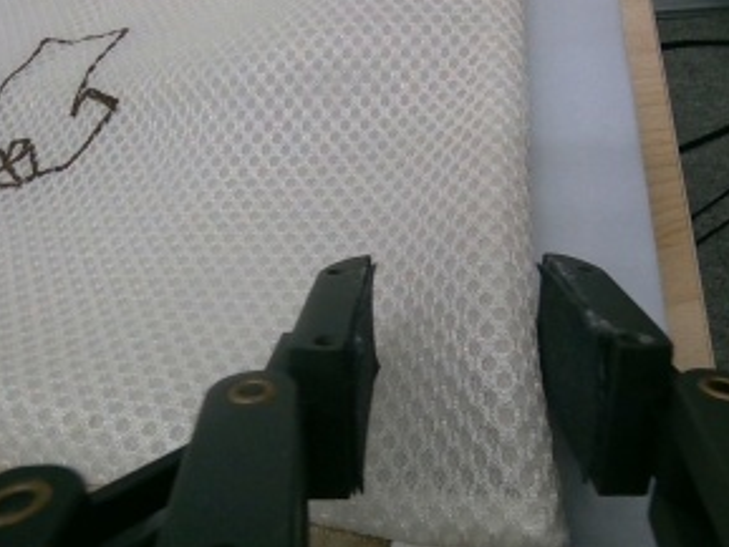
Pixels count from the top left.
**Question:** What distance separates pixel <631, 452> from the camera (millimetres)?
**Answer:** 69 mm.

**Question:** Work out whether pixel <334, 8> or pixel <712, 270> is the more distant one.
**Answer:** Pixel <712, 270>.

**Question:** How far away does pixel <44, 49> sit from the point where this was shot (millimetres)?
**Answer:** 206 mm.

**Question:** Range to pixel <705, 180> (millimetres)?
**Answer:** 839 mm.

